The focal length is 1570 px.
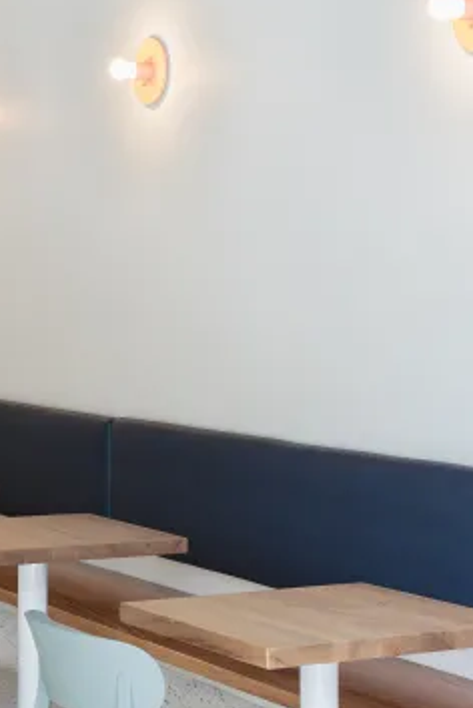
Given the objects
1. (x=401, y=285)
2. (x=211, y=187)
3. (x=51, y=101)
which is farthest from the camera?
(x=51, y=101)

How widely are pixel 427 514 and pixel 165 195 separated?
1600 millimetres

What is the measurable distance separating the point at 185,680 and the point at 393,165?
5.28 ft

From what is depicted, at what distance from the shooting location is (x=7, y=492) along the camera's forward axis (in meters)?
5.56

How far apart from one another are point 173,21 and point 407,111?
3.81 feet

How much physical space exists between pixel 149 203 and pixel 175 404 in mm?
644

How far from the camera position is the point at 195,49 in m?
4.73

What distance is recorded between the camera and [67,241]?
5429mm

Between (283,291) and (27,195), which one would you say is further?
(27,195)

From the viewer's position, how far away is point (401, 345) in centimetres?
398

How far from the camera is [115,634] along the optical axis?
423 cm

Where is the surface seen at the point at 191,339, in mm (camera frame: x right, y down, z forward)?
(-138, -43, 4803)

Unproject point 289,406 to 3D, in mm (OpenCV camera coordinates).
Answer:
(148, 145, 4399)

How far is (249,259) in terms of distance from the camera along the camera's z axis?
4535mm

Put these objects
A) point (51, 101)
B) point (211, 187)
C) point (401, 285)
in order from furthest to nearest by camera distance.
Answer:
point (51, 101), point (211, 187), point (401, 285)

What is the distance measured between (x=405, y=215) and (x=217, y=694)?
1.45m

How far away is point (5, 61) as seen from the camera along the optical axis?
19.0 ft

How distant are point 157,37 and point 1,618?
6.88 feet

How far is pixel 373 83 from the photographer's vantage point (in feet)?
13.3

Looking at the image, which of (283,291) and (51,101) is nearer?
(283,291)

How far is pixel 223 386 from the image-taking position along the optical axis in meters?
4.67

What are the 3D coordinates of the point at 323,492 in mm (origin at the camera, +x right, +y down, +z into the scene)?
(225, 357, 4093)

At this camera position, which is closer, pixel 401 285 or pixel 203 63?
pixel 401 285
